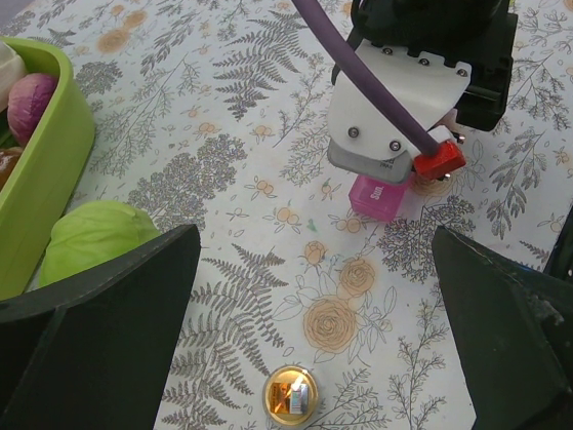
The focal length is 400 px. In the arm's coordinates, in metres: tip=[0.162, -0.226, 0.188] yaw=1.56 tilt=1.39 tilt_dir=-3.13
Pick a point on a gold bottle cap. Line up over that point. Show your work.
Gold bottle cap: pixel (290, 389)
Spot straight below the gripper: (347, 325)
Offset right in the picture ≈ -0.039 m
Offset up in the picture ≈ -0.043 m
Picture right, in the arm's axes = (cos(yaw), sin(yaw)) = (cos(1.56), sin(1.56)) = (0.011, 1.000)
Picture up, in the arm's axes = (-sin(yaw), cos(yaw)) = (-1.000, 0.011)
Move = offset right × picture right + offset up × picture up = -0.039 × (0.011, 1.000) + (-0.043) × (-1.000, 0.011) = (0.043, -0.039) m
New position = tip + move = (0.162, -0.226) + (0.043, -0.039) = (0.205, -0.265) m
Distance to move = √(0.043² + (-0.039)²) = 0.058 m
Lined up to begin with (within 0.02 m)? 0.058 ≥ 0.02, so no
